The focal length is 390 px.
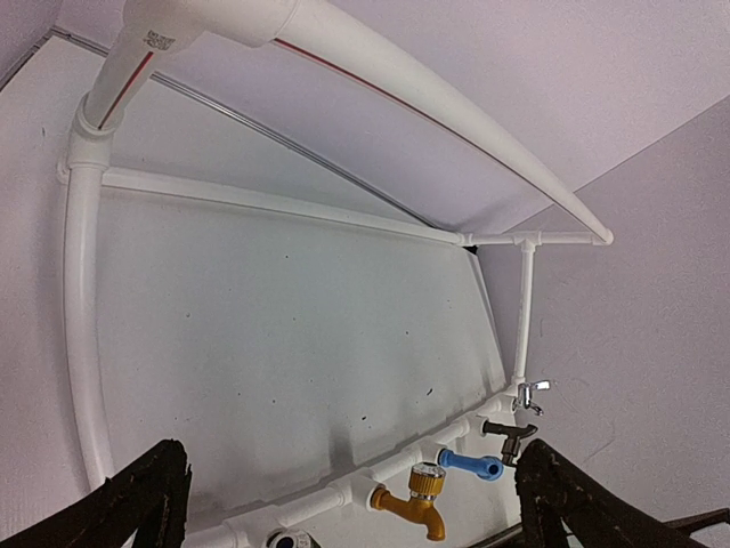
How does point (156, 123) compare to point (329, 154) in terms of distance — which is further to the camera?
point (329, 154)

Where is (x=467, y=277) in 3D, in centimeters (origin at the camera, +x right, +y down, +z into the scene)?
(27.9, 2.7, 94.7)

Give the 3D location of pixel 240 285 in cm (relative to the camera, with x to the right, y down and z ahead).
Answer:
(-14.8, 2.4, 48.1)

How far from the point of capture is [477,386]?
761 millimetres

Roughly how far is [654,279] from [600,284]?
0.133 meters

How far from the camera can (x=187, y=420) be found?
0.356 metres

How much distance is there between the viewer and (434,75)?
0.517 ft

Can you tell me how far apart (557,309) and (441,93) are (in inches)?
33.07

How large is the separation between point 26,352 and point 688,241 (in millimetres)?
1107

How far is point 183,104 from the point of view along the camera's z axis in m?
0.545

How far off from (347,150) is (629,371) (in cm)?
76.3

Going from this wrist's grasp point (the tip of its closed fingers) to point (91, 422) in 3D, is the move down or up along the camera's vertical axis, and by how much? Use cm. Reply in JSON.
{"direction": "down", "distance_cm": 5.9}

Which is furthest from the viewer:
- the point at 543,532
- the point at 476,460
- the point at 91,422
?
the point at 476,460

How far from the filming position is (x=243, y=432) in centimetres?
39.3

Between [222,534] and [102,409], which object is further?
[222,534]

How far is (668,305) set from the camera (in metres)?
0.639

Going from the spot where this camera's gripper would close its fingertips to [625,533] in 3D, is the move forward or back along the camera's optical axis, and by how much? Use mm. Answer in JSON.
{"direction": "back", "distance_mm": 46}

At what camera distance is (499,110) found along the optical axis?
683 millimetres

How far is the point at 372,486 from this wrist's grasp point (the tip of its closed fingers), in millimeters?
374

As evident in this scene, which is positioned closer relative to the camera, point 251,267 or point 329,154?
point 251,267

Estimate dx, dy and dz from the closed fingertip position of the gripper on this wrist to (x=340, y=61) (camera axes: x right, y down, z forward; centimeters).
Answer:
(-0.6, -12.9, 3.9)

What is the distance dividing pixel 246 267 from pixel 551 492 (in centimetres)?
47.2

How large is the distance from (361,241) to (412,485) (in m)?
0.441

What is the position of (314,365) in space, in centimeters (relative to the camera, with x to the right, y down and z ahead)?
(-5.6, 13.2, 50.6)

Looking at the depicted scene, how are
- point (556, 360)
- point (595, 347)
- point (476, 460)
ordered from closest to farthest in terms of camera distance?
point (476, 460) < point (595, 347) < point (556, 360)

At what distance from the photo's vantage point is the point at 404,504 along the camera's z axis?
0.375 meters

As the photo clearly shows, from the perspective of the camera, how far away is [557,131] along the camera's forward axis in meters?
0.728
